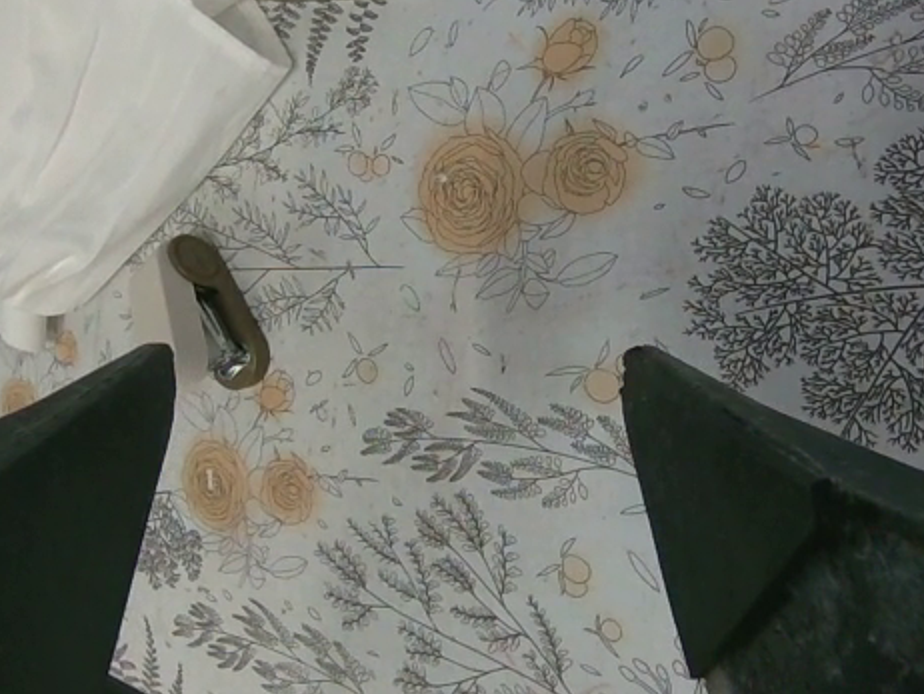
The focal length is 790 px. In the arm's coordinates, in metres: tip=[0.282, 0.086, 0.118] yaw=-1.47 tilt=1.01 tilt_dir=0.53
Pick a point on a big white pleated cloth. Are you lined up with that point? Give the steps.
Big white pleated cloth: pixel (23, 49)
Spot straight below the gripper: (599, 324)
Offset right in the image ≈ -0.240 m
Offset up in the image ≈ 0.112 m
Image right, in the arm's axes = (cos(yaw), sin(yaw)) = (cos(-1.47), sin(-1.47)) = (0.101, -0.995)
Image up, in the arm's axes = (-sin(yaw), cos(yaw)) = (0.995, 0.101)
Move = offset right · image right + offset up · image up = -0.240 · (0.101, -0.995) + 0.112 · (0.995, 0.101) = (0.087, 0.250) m
New position = tip + move = (0.282, 0.086) + (0.087, 0.250) = (0.369, 0.336) m
Distance to move = √(0.087² + 0.250²) = 0.265 m
Lined up (within 0.02 m)? 0.265 ≥ 0.02, so no
